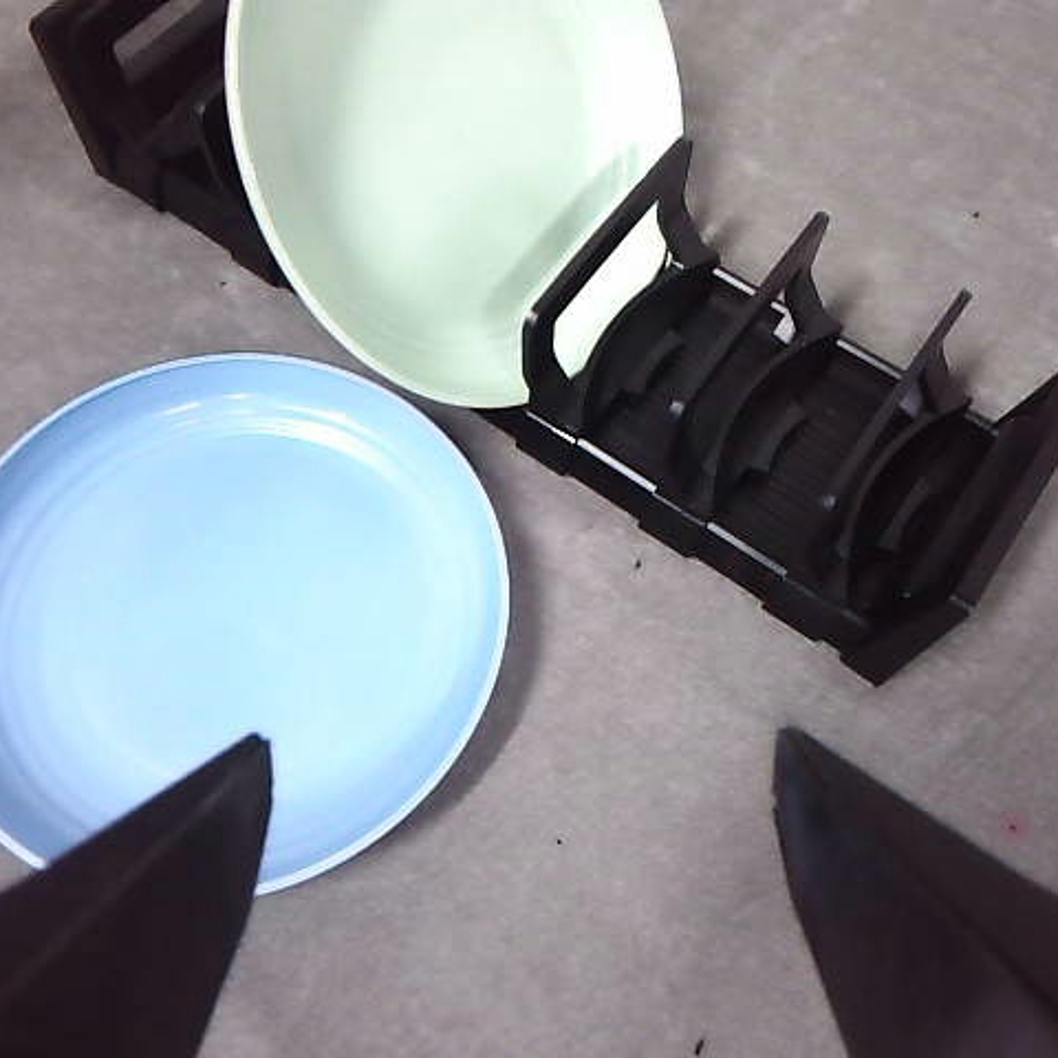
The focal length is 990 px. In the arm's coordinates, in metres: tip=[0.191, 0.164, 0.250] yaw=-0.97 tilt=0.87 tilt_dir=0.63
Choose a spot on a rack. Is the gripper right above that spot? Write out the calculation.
Rack: at (792, 463)
Going straight down, the gripper lands at: (537, 950)
Error right in the image: about 0.100 m
Error up in the image: about 0.178 m
Image right, in the arm's axes = (cos(yaw), sin(yaw)) = (cos(-0.97), sin(-0.97)) = (0.565, -0.825)
Image up, in the arm's axes = (-sin(yaw), cos(yaw)) = (0.825, 0.565)
Move = error right * image right + error up * image up = 0.100 * (0.565, -0.825) + 0.178 * (0.825, 0.565) = (0.203, 0.018) m
Goal = tip + move = (0.191, 0.164) + (0.203, 0.018) = (0.394, 0.182) m
Distance to move = sqrt(0.203^2 + 0.018^2) = 0.204 m
Lined up (within 0.02 m)? 0.204 >= 0.02, so no
